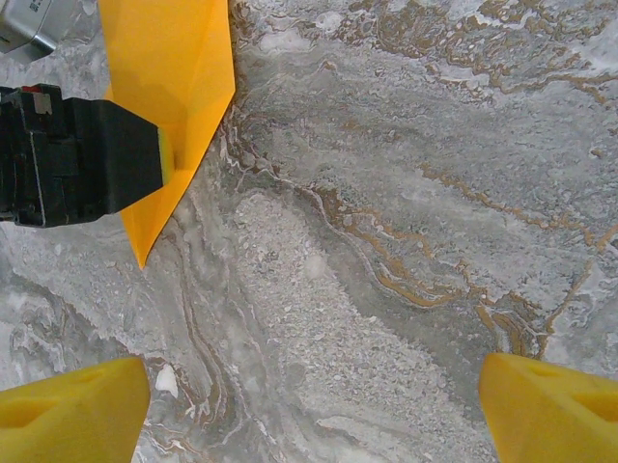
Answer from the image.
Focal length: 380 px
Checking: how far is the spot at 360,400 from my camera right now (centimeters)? 16.9 centimeters.
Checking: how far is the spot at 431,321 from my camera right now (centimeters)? 15.8 centimeters.
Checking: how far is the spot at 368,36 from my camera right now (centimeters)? 19.4 centimeters.
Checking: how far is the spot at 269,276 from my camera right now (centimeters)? 20.6 centimeters.
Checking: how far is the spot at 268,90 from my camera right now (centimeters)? 22.5 centimeters.
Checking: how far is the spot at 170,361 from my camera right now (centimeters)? 23.6 centimeters.
